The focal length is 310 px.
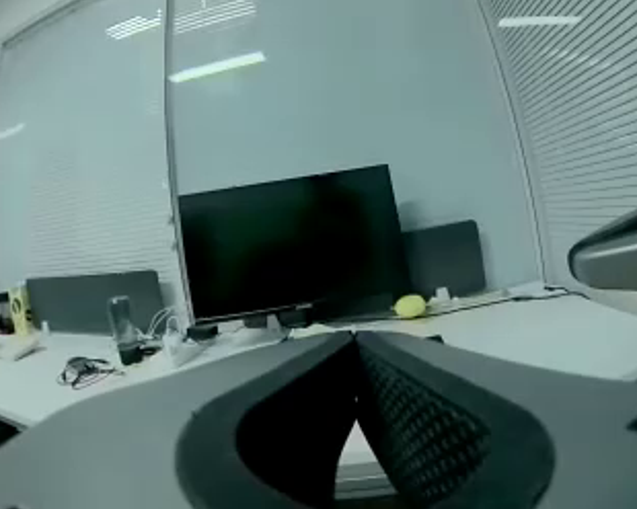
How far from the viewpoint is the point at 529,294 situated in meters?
0.83

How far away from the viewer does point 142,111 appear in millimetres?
1100

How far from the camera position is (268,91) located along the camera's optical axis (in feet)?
3.32

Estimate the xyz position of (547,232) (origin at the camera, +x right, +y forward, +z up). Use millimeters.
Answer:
(783, 903, 40)

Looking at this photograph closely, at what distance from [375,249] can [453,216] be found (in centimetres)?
32.3

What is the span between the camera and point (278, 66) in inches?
39.16

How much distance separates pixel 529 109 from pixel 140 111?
1.50 meters

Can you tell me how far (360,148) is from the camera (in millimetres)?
989

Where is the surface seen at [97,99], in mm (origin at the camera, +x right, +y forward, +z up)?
(-1017, 1136, 632)

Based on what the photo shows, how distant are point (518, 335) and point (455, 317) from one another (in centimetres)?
22.3

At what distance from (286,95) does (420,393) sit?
111.3 cm

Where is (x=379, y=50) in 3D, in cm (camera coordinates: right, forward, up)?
(20.8, 93.1, 72.9)

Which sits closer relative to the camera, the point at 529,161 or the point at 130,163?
the point at 529,161

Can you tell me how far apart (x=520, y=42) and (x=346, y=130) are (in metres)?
0.69

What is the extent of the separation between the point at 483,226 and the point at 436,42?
0.70m

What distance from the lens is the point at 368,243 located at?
2.872 ft

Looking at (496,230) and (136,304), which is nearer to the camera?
(496,230)

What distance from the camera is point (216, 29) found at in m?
1.01

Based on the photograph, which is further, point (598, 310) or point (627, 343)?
point (598, 310)

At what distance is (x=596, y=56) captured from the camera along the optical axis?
1.492ft

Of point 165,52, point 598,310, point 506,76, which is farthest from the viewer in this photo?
point 165,52

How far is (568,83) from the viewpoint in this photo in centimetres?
59.4

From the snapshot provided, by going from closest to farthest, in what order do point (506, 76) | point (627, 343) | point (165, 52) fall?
point (627, 343) → point (506, 76) → point (165, 52)
